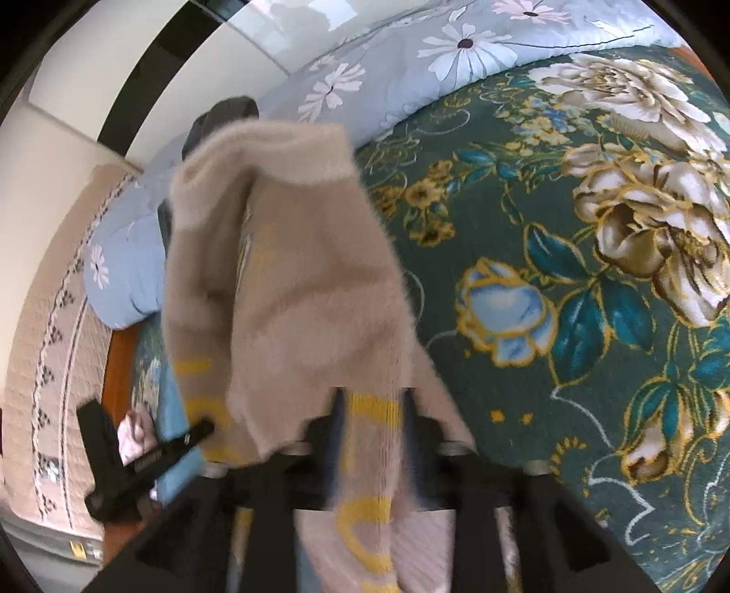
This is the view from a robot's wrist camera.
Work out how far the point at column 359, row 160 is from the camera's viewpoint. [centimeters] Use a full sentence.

The camera sees the point at column 359, row 160 at a depth of 35 centimeters.

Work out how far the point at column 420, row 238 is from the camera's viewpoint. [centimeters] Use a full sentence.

The camera sees the point at column 420, row 238 at a depth of 25 centimeters.

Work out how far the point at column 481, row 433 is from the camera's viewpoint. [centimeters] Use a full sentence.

The camera sees the point at column 481, row 433 at a depth of 16 centimeters.

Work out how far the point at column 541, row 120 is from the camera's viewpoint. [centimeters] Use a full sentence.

The camera sees the point at column 541, row 120 at a depth of 20 centimeters.

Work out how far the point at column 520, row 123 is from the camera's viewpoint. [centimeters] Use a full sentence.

The camera sees the point at column 520, row 123 at a depth of 22 centimeters.

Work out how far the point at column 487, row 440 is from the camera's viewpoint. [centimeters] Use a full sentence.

The camera sees the point at column 487, row 440 at a depth of 16 centimeters.

